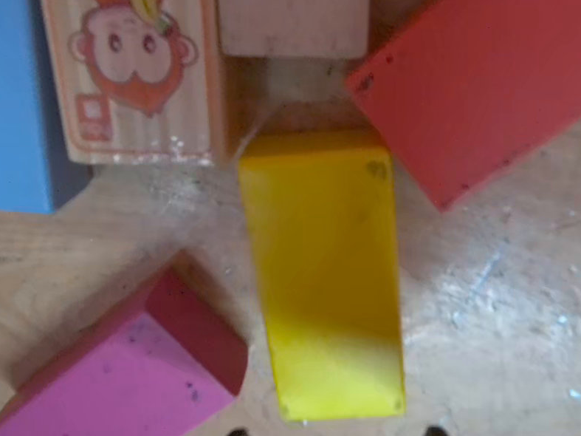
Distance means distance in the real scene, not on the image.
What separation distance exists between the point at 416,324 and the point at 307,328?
0.096ft

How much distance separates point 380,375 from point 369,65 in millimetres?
61

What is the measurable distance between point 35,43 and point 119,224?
0.04 m

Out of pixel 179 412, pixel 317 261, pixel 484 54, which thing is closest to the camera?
pixel 484 54

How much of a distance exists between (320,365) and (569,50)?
74 millimetres

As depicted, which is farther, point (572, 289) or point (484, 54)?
point (572, 289)

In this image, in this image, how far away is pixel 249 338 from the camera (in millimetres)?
125

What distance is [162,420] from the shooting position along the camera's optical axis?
0.12 m

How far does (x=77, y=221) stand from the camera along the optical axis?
118 mm

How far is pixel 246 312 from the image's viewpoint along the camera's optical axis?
123 millimetres

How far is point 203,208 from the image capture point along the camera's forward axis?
11.3cm

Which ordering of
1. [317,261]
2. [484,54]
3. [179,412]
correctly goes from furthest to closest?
[179,412], [317,261], [484,54]

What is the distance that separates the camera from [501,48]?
0.249 ft

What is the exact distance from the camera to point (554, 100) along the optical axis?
78 millimetres

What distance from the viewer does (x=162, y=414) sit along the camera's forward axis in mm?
119

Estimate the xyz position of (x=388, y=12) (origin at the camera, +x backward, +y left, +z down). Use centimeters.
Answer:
(-9.0, -1.9, -3.6)

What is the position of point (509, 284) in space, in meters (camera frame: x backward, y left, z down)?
(-0.109, -0.050, 0.014)

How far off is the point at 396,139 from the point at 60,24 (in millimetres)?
60

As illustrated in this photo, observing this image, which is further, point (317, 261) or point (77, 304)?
point (77, 304)

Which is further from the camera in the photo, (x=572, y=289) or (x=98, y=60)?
(x=572, y=289)

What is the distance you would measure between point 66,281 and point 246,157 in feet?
0.20

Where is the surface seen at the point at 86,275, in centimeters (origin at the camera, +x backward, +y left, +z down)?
(-12.4, 4.7, 1.2)

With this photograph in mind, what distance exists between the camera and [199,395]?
11.6cm
